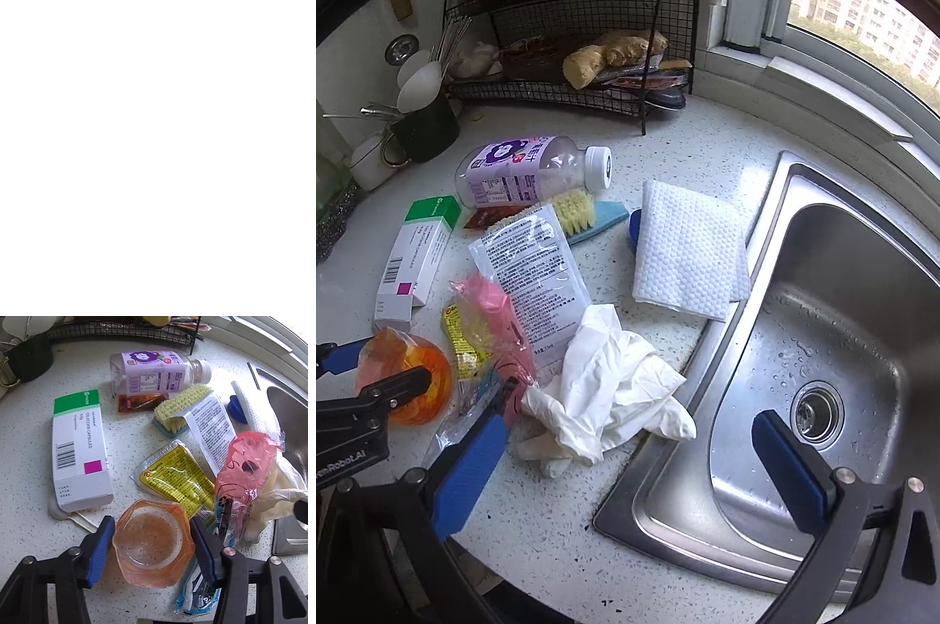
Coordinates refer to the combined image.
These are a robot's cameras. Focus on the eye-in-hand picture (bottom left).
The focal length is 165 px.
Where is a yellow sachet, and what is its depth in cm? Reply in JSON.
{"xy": [173, 478], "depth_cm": 16.2}
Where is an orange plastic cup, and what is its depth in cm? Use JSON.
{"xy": [152, 538], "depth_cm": 10.5}
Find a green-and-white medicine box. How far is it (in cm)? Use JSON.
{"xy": [79, 456], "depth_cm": 14.3}
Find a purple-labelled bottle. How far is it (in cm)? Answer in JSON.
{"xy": [153, 373], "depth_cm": 15.7}
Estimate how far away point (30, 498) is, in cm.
14.7
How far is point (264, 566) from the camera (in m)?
0.063
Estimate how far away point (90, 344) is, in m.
0.245
